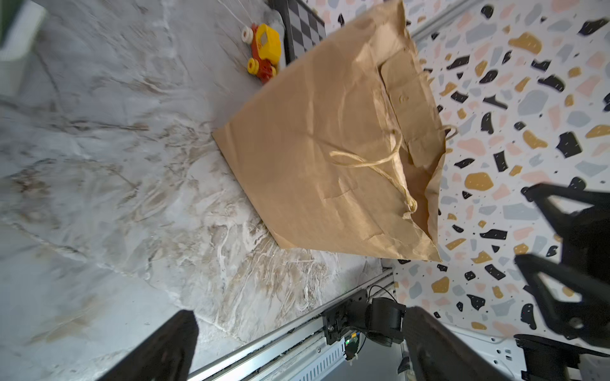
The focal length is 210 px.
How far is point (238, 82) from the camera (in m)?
0.428
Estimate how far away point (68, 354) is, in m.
0.225
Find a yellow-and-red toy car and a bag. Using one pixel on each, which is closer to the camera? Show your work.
Yellow-and-red toy car: pixel (261, 36), depth ≈ 43.2 cm
Bag: pixel (331, 146), depth ≈ 23.2 cm
Depths: 23.2 < 43.2
Answer: bag
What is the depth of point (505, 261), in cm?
59.3
